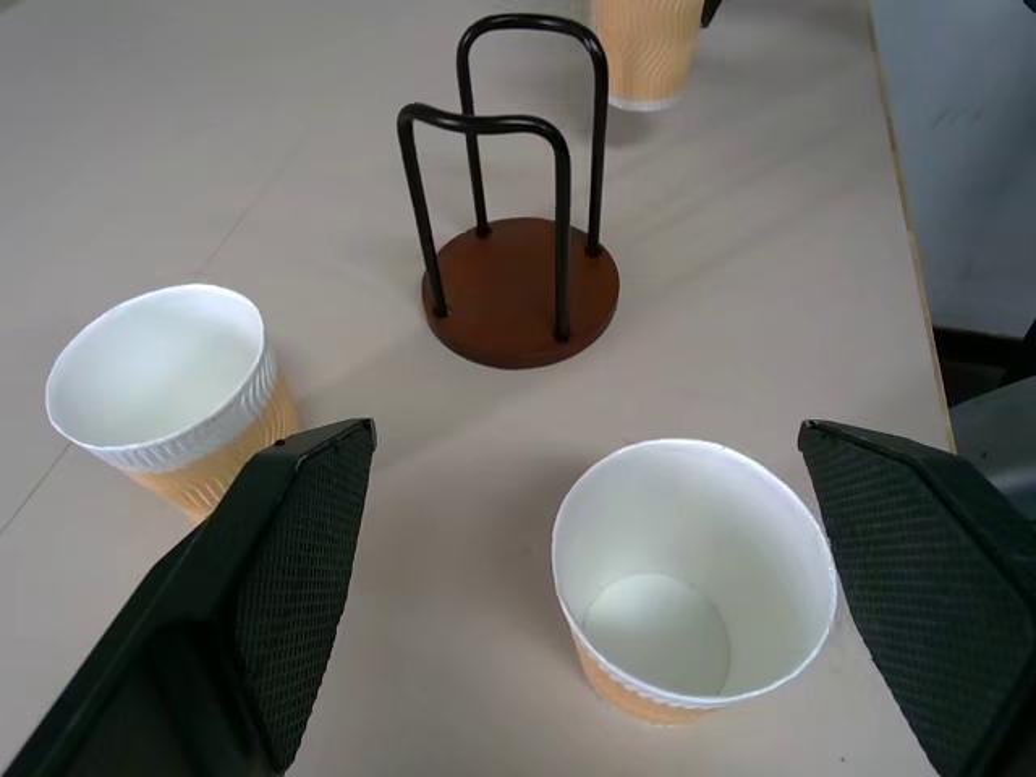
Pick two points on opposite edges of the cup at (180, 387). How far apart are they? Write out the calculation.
True size ≈ 6.8 cm
Edge pixels: (104, 460), (258, 314)
Apparent size = √((258 − 104)² + (460 − 314)²) = 212 px
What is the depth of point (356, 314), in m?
0.344
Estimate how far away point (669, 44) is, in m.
0.344
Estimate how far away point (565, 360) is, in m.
0.321
